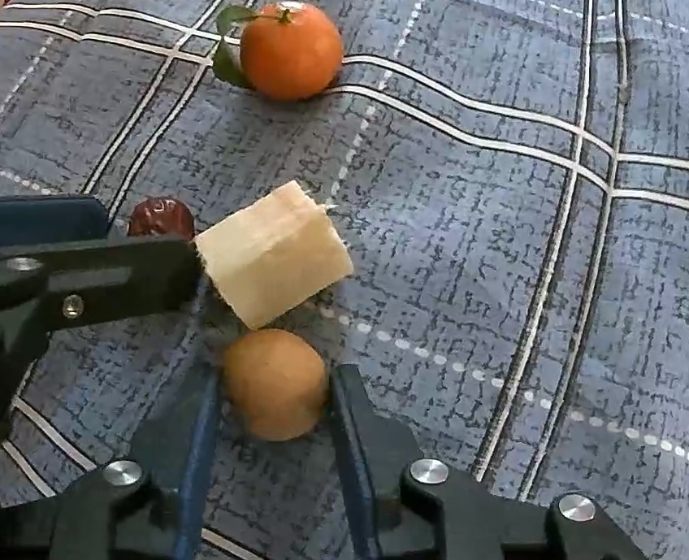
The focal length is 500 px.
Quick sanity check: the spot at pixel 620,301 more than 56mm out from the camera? Yes
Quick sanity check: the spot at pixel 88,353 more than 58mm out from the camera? Yes
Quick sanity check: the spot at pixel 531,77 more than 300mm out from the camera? No
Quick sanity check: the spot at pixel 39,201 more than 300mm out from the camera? No
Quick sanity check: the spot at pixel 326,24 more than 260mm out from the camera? No
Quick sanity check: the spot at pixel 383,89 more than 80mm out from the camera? Yes
